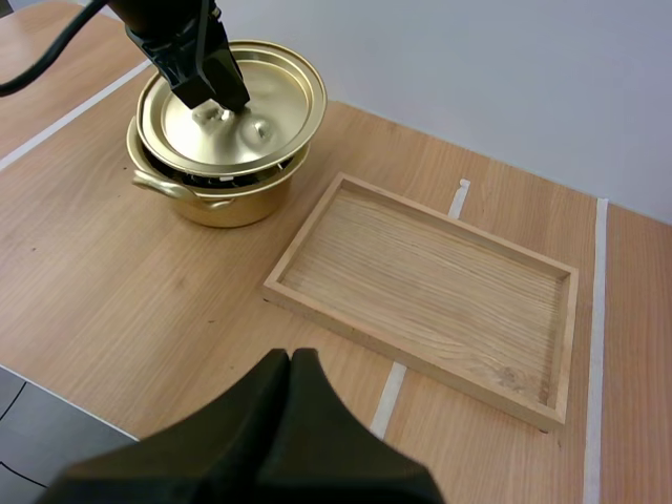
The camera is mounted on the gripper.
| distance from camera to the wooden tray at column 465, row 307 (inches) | 14.7 |
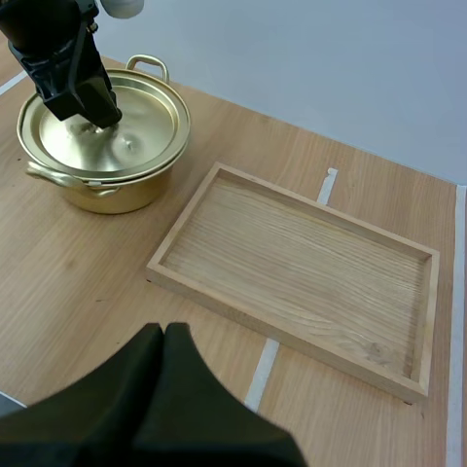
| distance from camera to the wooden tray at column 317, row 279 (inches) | 14.7 |
